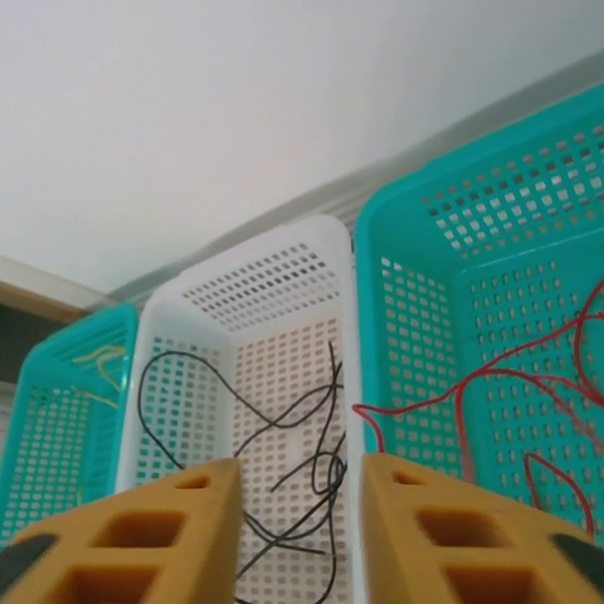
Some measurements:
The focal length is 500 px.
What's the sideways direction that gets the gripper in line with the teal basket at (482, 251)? Right.
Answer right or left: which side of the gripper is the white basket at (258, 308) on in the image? Left.
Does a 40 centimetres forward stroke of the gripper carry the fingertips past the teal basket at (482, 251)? Yes.
